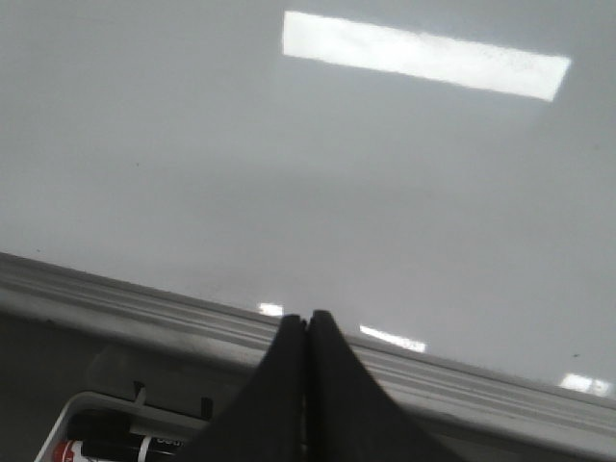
Q: Please give distance of the spot at pixel (x=368, y=412) from the spot at pixel (x=220, y=447). In centimetres, please.
A: 2.3
Q: The spot at pixel (x=350, y=352) and the spot at pixel (x=220, y=447): which one is nearer to the camera?
A: spot at pixel (x=220, y=447)
Q: Can you tell how far the spot at pixel (x=368, y=412) is from the camera in centimetres?
A: 7.4
Q: Depth estimate for the spot at pixel (x=295, y=385), please. In centimetres, please.
A: 8.3
Q: depth of the spot at pixel (x=319, y=345)
In centimetres, please.
A: 9.6
